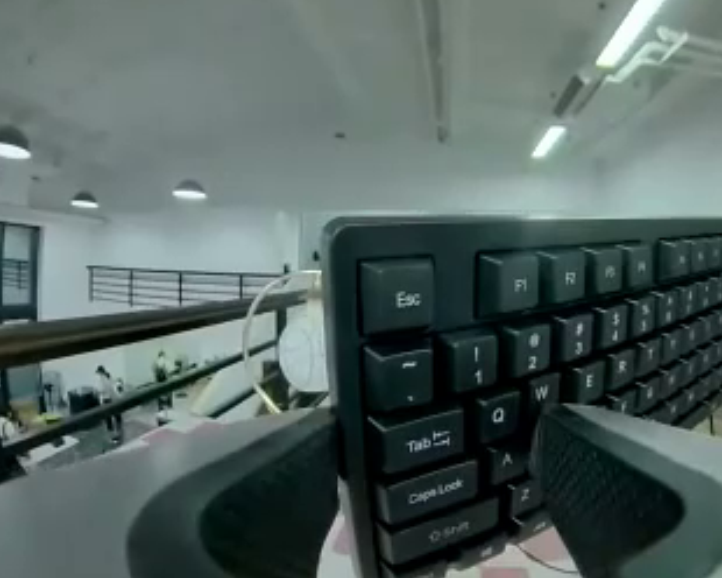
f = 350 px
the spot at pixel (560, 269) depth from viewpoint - 98mm
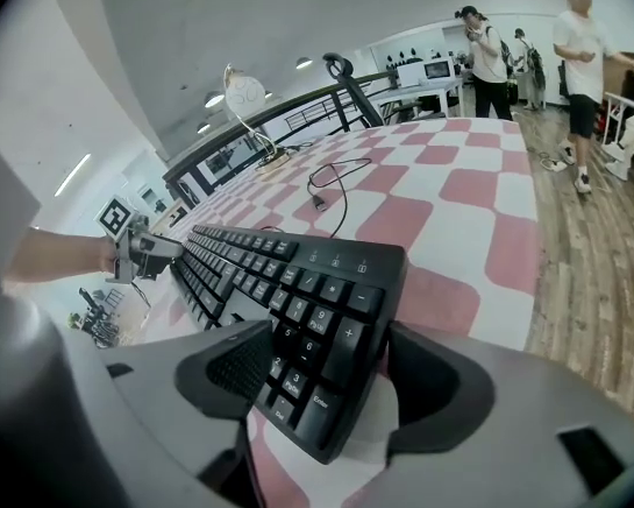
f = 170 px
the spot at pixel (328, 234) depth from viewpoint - 216mm
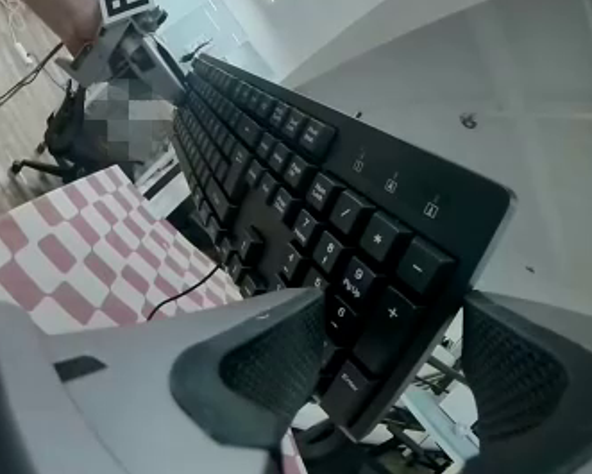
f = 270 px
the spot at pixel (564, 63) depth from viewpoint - 1247mm
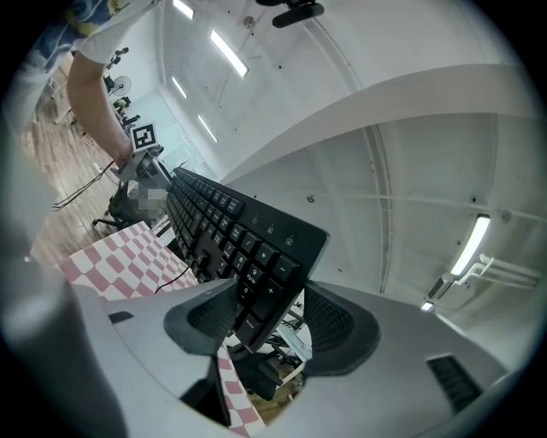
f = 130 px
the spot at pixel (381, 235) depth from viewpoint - 2548mm
